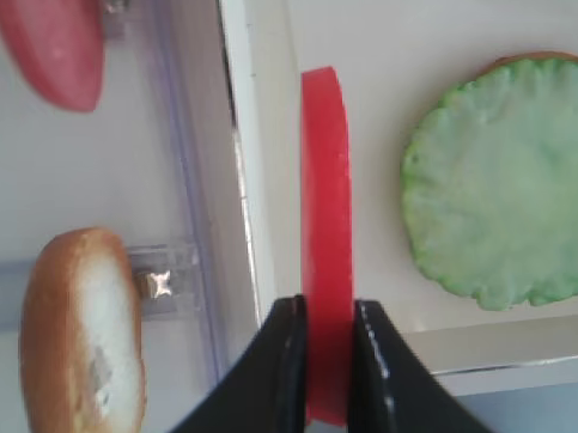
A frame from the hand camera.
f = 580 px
* **sensor-to-point (128, 154) distance:** 258mm
* **Euclidean distance point (516, 142) to point (128, 154):** 166mm
* **camera range to point (10, 317):** 282mm
* **camera depth of point (158, 260):** 275mm
